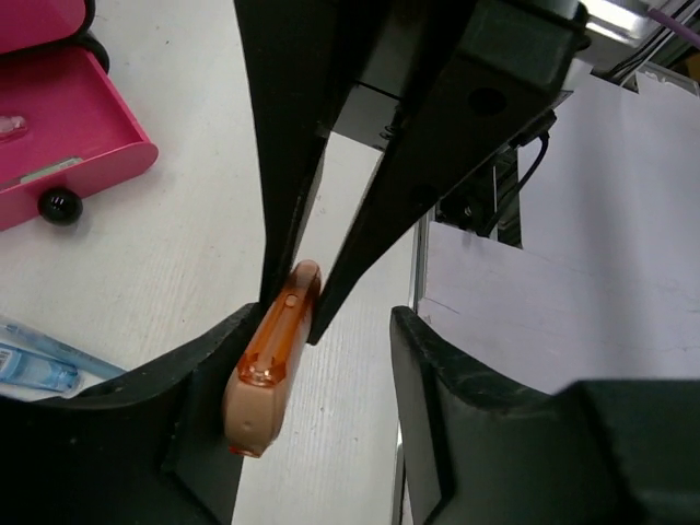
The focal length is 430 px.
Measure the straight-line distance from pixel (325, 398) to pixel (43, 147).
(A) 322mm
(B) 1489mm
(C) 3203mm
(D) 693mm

(A)

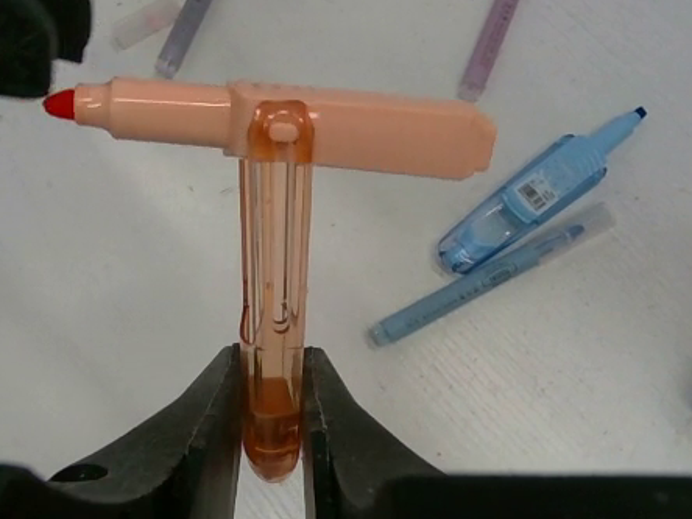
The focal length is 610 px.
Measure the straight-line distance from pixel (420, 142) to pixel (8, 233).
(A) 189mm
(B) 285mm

(B)

